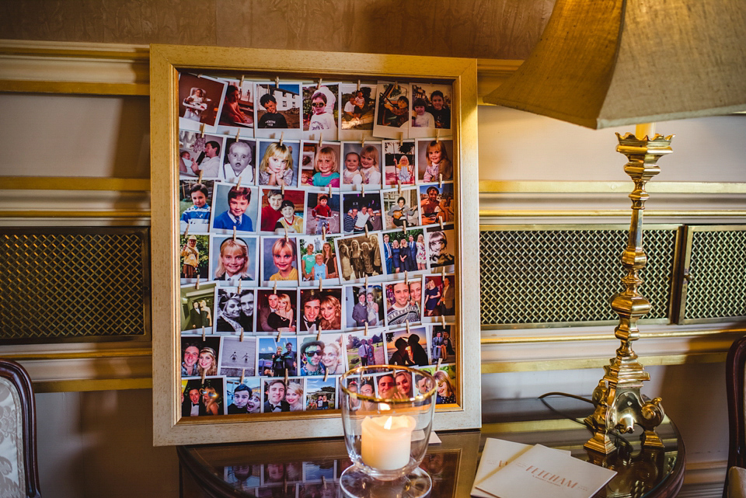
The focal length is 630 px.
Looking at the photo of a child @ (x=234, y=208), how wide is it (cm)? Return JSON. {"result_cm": 8.4}
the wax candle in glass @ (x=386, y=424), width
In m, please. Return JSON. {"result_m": 0.137}
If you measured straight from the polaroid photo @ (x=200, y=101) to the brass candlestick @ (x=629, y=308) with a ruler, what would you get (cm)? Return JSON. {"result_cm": 83.7}
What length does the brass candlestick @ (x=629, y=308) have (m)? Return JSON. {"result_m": 0.557}
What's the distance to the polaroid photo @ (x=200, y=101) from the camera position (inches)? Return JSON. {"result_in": 43.8}
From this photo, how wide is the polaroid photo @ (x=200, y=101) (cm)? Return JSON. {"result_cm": 9.8}
